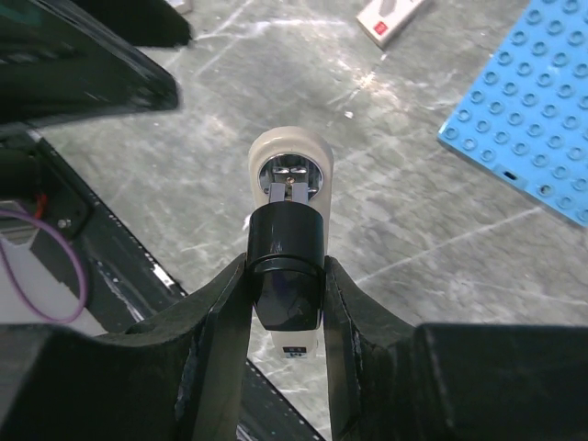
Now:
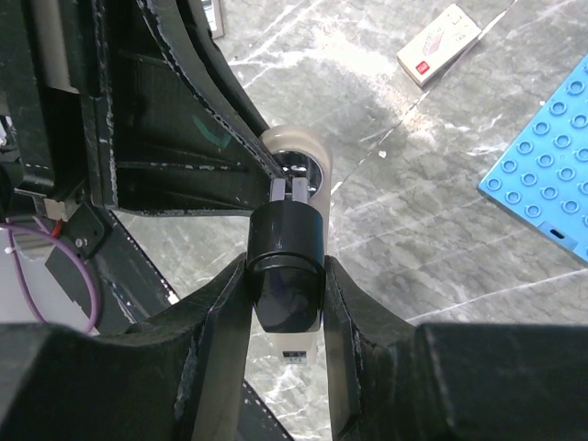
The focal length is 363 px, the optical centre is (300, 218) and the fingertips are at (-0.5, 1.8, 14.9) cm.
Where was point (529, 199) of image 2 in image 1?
[483, 145]
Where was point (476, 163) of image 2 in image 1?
[435, 117]
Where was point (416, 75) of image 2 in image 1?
[375, 36]
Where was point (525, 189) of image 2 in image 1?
[479, 136]
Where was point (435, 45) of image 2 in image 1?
[391, 6]
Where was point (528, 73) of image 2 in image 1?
[478, 28]
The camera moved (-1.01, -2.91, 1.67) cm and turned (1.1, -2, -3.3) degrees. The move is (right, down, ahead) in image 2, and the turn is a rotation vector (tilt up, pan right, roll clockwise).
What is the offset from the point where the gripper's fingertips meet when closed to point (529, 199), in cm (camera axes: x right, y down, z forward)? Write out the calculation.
In image 1: (483, 145)
Lens distortion: small
Without the rotation = (483, 145) rotated by (-1.1, 2, 3.3) degrees = (502, 162)
Shift in y = 162 - 199 = -37 px
Pixels from centre = 162 - 218 = -56 px
Depth = (focal length * move down - pixels from centre * move ahead) / shift = (363 * (-2.91) - (-56) * 1.67) / (-37) = (-1056.33 - (-93.52)) / (-37) = -962.81 / (-37) = 26.0 cm
Right of the camera ~ 16.6 cm
Down from the camera ~ -1.4 cm
From the fingertips = (right, down, depth) - fingertips = (16.6, -1.4, 26.0) - (-0.5, 1.8, 14.9) = (17.1, -3.2, 11.1) cm
Would closing now pinch that exact spot? no
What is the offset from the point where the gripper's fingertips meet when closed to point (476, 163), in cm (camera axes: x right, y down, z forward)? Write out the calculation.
In image 1: (435, 117)
Lens distortion: small
Without the rotation = (435, 117) rotated by (-1.1, 2, 3.3) degrees = (454, 131)
Shift in y = 131 - 163 = -32 px
Pixels from centre = 131 - 218 = -87 px
Depth = (focal length * move down - pixels from centre * move ahead) / shift = (363 * (-2.91) - (-87) * 1.67) / (-32) = (-1056.33 - (-145.29)) / (-32) = -911.04 / (-32) = 28.5 cm
Right of the camera = (x - centre x) * depth / focal length = (476 - 300) * 28.5 / 363 = 13.8 cm
Down from the camera = (y - centre y) * depth / focal length = (163 - 218) * 28.5 / 363 = -4.3 cm
From the fingertips = (right, down, depth) - fingertips = (13.8, -4.3, 28.5) - (-0.5, 1.8, 14.9) = (14.3, -6.1, 13.6) cm
Would closing now pinch that exact spot? no
